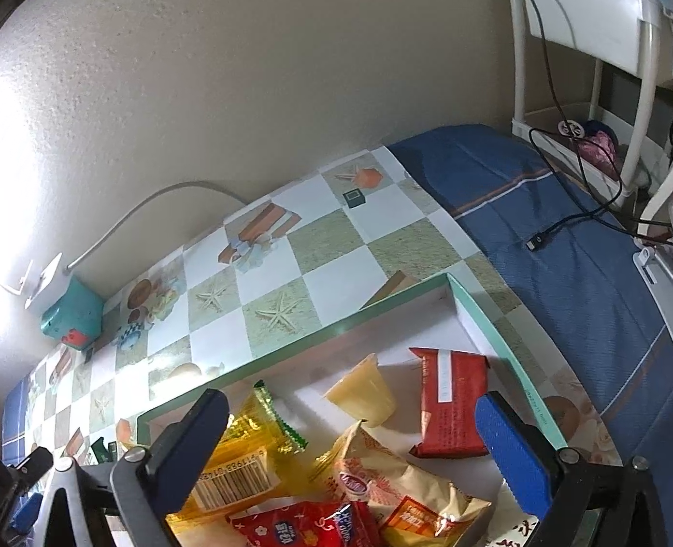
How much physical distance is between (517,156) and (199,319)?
42.9cm

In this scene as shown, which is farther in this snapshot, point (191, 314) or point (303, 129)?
point (303, 129)

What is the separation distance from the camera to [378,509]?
0.380ft

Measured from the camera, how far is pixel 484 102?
1.242 feet

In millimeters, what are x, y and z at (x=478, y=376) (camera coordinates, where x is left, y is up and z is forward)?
(-84, -60, 155)

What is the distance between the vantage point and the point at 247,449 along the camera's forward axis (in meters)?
0.134

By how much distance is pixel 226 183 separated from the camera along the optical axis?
1.147ft

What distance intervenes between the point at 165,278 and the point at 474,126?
489mm

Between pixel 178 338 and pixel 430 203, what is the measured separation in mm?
299

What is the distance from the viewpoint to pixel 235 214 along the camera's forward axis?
35.7 cm

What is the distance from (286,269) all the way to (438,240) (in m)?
0.148

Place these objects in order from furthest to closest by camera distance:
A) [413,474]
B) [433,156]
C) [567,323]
[433,156] > [567,323] > [413,474]

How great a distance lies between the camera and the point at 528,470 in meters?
0.056

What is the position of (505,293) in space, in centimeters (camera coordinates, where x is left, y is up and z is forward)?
(-13.7, -1.4, 21.5)

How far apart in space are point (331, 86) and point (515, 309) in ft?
1.031

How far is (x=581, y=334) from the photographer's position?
173mm

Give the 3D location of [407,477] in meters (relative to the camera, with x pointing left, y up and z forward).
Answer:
(-0.037, -0.106, 0.126)

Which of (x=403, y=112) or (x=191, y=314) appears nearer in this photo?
(x=191, y=314)

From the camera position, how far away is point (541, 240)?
9.12 inches

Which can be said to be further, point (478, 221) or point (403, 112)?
point (403, 112)

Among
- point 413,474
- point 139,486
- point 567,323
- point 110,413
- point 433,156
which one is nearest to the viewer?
point 139,486

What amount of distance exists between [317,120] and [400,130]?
0.122 m

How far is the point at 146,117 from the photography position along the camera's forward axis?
25.0 cm
